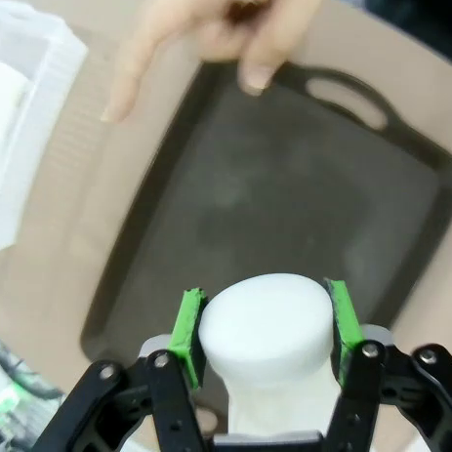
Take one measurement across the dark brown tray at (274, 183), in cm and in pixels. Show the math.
Physical size: about 28.6 cm
Edge pixels: (143, 180), (402, 305)
Apparent size = sqrt((402 - 143)^2 + (305 - 180)^2) = 288 px
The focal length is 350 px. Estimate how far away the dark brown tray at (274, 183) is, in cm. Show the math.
Depth = focal length * physical size / apparent size = 350 * 28.6 / 288 = 34.8 cm
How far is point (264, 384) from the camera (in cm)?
12.4
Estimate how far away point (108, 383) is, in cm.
9.8
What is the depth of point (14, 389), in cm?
55.3
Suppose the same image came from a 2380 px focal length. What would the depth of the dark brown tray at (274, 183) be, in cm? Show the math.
Depth = focal length * physical size / apparent size = 2380 * 28.6 / 288 = 236.3 cm
